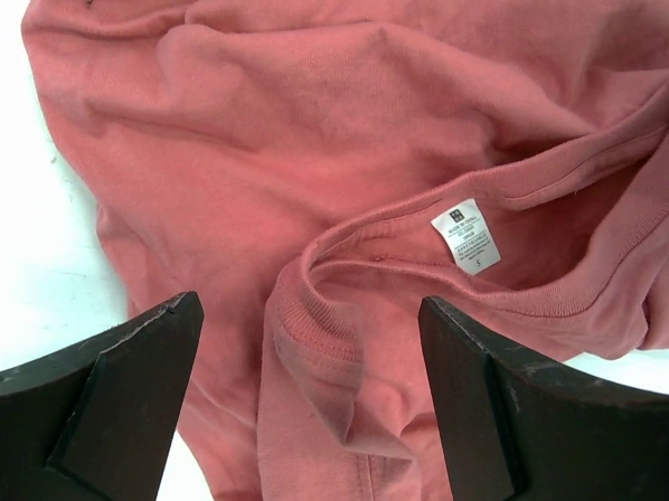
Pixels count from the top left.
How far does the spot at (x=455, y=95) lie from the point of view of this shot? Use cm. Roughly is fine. 19 centimetres or so.
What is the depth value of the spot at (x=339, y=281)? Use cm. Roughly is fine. The spot at (x=339, y=281) sits about 19 centimetres away.
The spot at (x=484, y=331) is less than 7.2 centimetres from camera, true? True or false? false
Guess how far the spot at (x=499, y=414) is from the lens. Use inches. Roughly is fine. Roughly 3 inches.
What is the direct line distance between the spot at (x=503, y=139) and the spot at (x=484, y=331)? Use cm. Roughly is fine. Straight line: 12 centimetres.
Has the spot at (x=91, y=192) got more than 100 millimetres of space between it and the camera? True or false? true
